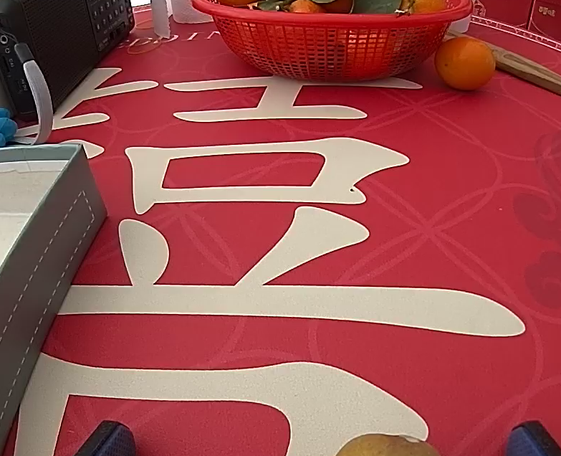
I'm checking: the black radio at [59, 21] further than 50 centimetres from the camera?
no
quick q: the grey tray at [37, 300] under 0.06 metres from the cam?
no
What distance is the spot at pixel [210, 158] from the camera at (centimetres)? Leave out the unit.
19.4
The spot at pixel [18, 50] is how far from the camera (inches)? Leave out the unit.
7.5
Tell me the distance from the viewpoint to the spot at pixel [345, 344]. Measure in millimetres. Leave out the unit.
124
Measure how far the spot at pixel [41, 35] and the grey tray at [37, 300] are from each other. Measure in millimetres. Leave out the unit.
183
